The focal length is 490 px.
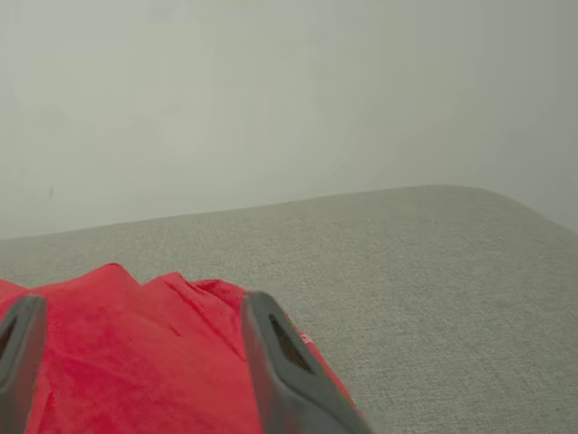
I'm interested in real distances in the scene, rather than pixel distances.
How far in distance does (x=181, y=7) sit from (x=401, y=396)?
498 millimetres

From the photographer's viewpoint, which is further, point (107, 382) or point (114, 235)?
point (114, 235)

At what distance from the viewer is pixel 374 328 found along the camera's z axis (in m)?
0.316

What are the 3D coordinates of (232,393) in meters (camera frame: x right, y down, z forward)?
(-0.024, 0.079, 0.215)

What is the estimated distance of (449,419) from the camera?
253 millimetres

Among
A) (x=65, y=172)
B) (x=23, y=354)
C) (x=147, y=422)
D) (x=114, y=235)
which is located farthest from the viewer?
(x=65, y=172)

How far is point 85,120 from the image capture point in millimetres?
599

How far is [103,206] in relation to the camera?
25.13 inches

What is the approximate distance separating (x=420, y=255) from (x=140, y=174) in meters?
0.379

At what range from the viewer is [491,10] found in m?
0.677

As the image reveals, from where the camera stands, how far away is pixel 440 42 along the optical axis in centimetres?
67.5

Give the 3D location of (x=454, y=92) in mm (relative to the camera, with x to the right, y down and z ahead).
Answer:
(194, -148, 700)

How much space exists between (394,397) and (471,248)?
0.191m

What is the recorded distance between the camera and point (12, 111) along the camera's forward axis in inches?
22.53

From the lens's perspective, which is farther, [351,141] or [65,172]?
[351,141]

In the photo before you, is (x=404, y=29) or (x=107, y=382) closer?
(x=107, y=382)

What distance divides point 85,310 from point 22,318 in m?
0.161

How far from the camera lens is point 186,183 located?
0.656 meters

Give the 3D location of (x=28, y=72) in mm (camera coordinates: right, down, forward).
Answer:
(-308, -178, 564)

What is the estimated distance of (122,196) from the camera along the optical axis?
640 mm

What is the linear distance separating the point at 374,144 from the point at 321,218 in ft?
0.801

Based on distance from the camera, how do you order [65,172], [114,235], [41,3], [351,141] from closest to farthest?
[114,235] → [41,3] → [65,172] → [351,141]

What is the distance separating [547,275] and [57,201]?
1.769 feet
